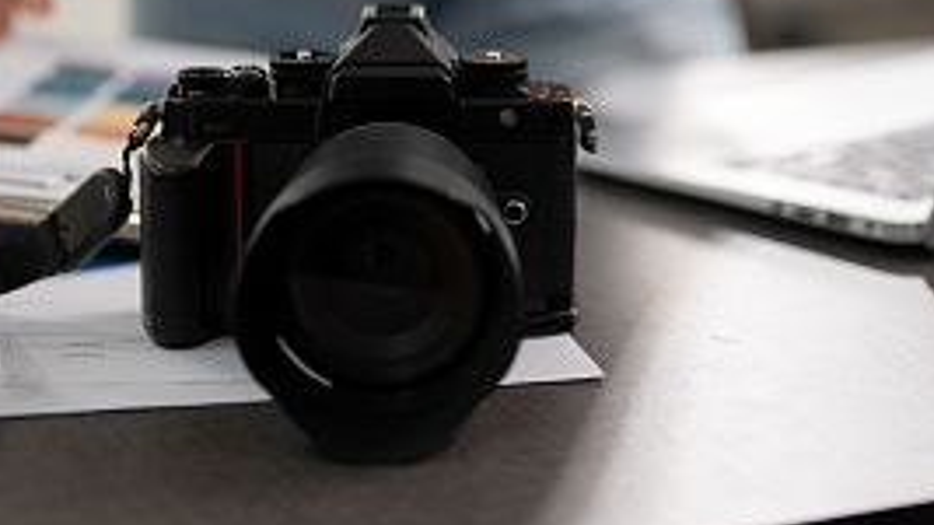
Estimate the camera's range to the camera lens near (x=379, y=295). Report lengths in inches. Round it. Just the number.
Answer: 35
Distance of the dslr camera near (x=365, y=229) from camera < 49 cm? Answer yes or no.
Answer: No
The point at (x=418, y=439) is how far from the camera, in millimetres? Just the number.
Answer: 894
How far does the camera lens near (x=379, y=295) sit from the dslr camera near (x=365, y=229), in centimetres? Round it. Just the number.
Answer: 2
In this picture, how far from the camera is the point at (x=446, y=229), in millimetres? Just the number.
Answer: 890
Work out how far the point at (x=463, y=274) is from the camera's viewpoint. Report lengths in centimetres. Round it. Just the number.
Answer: 89
